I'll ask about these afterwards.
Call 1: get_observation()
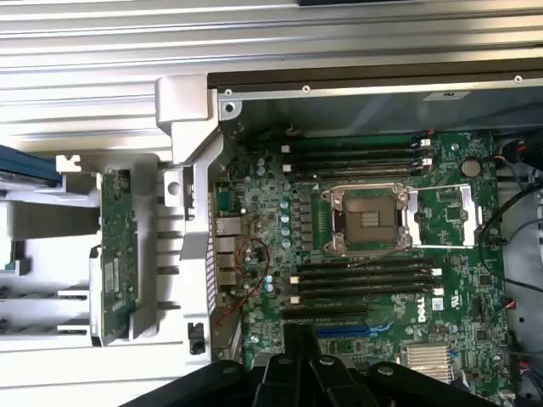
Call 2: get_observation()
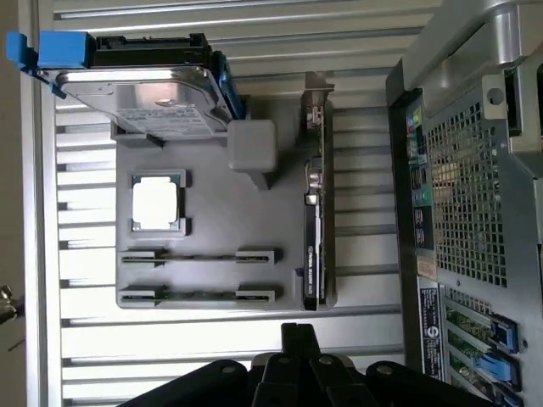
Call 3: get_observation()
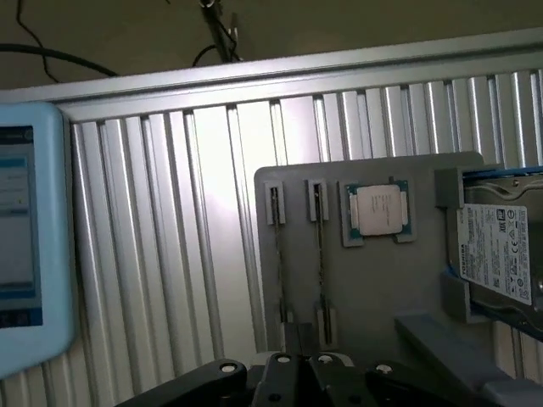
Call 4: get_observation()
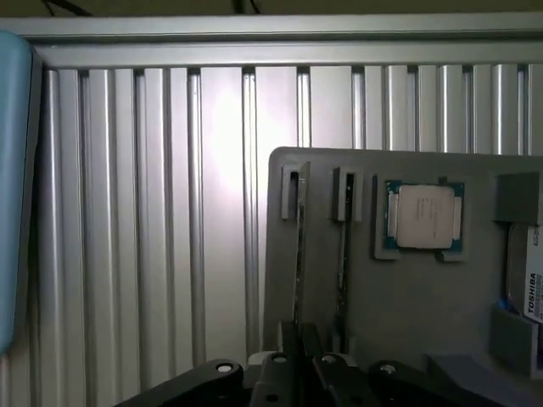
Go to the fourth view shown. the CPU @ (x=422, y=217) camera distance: 221 mm
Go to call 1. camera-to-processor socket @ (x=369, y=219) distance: 362 mm
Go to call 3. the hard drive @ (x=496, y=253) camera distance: 230 mm
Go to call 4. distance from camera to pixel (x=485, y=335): 235 mm
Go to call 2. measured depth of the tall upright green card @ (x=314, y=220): 253 mm
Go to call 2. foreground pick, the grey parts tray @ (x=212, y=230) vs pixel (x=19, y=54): Pixel (x=19, y=54)
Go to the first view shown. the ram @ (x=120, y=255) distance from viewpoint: 322 mm
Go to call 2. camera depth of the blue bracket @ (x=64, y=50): 181 mm
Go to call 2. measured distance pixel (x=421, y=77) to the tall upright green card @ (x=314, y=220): 138 mm
